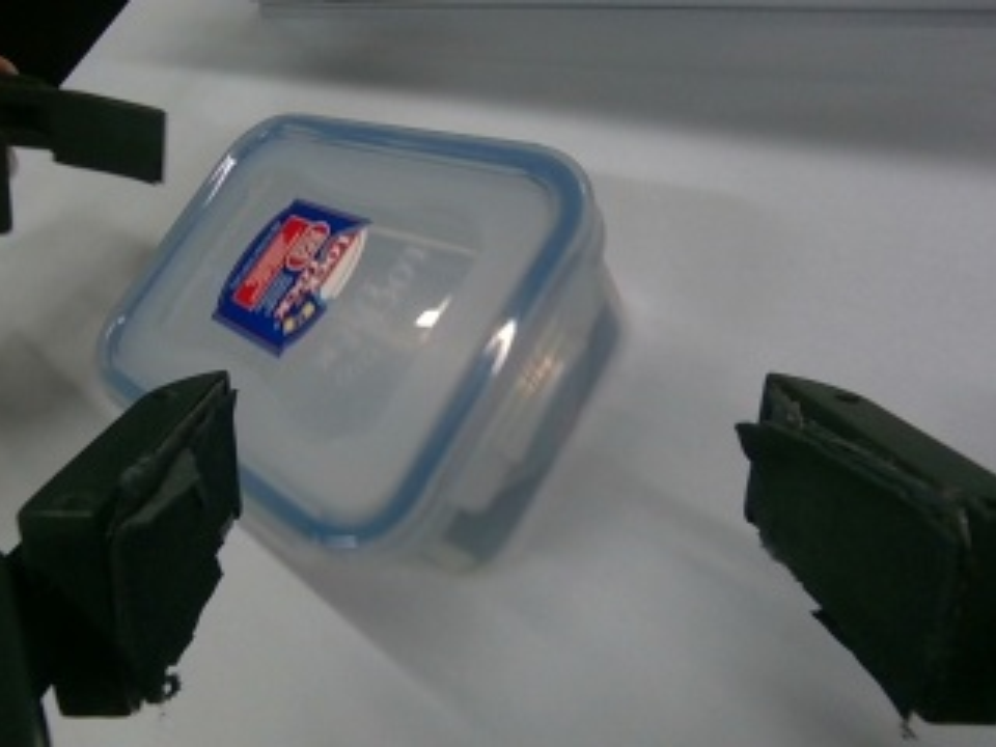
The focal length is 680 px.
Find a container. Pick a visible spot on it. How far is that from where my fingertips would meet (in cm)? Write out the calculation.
Where the fingertips would meet: at (488, 412), depth ≈ 11.2 cm
Container: at (368, 312), depth ≈ 13.8 cm
Forward = object depth - fingertip depth = 13.8 - 11.2 = 2.6 cm
Right of the fingertips ≈ -2.2 cm
Down from the fingertips ≈ -1.9 cm
Distance = √(forward² + right² + down²) = √(2.6² + (-2.2)² + (-1.9)²) = 3.9 cm
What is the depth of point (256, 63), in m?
0.33
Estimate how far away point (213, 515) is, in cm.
8.2
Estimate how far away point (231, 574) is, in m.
0.19
